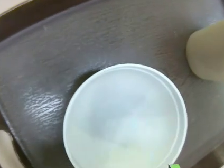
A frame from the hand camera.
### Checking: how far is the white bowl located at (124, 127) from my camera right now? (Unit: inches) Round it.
About 8 inches.

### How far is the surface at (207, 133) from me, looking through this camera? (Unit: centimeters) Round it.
About 27 centimeters.

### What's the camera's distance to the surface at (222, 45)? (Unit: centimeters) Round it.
About 17 centimeters.

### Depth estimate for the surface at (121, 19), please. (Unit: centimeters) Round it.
About 22 centimeters.

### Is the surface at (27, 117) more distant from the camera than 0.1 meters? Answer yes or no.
Yes.

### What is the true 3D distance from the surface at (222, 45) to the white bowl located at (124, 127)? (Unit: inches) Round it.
About 5 inches.

